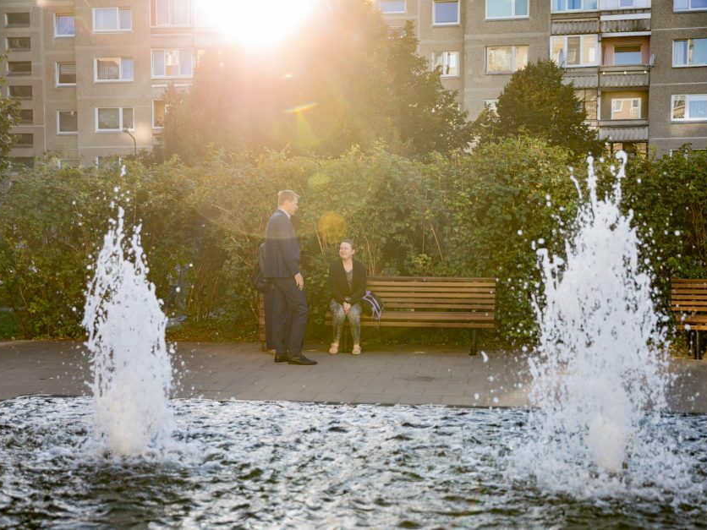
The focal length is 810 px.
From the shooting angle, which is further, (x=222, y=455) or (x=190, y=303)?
(x=190, y=303)

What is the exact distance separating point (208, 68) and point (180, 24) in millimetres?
22971

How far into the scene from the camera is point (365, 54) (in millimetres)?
33248

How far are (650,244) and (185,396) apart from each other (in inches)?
260

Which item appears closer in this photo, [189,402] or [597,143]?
[189,402]

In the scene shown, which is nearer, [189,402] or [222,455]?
[222,455]

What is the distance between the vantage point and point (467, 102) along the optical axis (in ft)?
169

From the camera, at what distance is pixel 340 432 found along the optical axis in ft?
20.1

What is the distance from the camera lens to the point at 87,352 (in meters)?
11.5

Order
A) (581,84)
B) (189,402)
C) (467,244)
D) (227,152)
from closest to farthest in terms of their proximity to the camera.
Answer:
(189,402) → (467,244) → (227,152) → (581,84)

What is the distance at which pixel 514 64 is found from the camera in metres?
50.9

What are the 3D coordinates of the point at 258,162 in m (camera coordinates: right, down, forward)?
(-1.45, -1.56, 12.37)

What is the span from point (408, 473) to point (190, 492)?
1327 millimetres

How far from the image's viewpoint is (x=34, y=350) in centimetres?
1148

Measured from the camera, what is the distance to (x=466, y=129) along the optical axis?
37593 millimetres

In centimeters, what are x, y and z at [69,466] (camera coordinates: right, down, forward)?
(-185, 132, 532)

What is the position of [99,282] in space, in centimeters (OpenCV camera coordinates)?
(-386, 27, 1235)

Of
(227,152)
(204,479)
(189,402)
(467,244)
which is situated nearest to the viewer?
(204,479)

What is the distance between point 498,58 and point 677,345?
43023mm

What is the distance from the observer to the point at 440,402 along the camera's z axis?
25.2 ft

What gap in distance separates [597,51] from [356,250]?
4301 cm

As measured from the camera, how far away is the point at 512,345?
37.5 ft

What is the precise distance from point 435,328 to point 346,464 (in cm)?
681
